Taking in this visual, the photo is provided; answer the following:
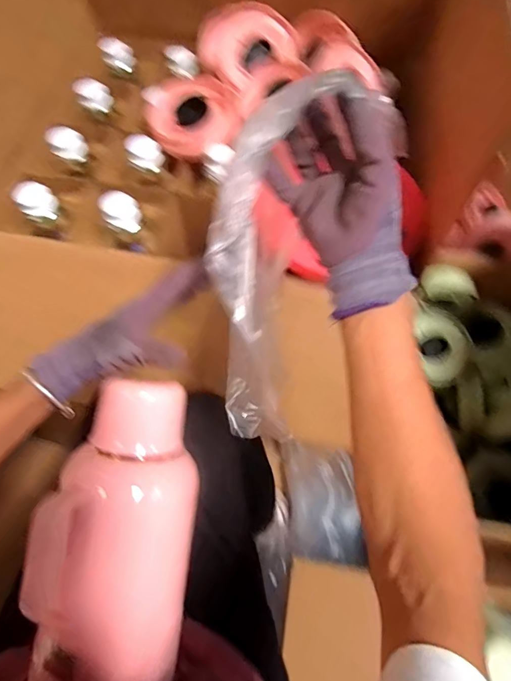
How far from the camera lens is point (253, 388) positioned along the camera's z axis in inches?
15.75

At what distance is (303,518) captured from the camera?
71.7 centimetres

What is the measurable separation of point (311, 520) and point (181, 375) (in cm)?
36.1

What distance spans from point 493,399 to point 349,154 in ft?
1.978

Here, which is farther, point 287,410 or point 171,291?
point 287,410

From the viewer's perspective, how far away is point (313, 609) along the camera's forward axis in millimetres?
634

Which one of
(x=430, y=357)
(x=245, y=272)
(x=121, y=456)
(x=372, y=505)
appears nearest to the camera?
(x=372, y=505)

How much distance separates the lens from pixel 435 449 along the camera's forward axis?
26.1 centimetres

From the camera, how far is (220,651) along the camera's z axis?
45.0 centimetres

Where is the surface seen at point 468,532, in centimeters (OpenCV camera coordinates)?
(12.9, 11.5, 24.7)

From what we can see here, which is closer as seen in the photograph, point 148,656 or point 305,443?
point 148,656

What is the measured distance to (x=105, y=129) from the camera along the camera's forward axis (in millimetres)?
644

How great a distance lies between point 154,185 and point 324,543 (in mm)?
646

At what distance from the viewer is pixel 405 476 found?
0.267m

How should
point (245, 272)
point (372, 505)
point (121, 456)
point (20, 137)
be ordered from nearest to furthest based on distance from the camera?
point (372, 505) → point (245, 272) → point (121, 456) → point (20, 137)

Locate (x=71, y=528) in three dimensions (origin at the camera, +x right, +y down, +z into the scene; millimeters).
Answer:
(-153, 156, 342)

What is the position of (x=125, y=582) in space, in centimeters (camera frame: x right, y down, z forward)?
(-11.1, 20.7, 35.6)

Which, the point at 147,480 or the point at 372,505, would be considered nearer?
the point at 372,505

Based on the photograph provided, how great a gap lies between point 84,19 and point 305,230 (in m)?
0.664

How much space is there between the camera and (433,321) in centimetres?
75.6

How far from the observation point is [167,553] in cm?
38.0

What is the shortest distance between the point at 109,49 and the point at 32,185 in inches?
13.19

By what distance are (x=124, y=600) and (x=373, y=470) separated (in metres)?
0.243
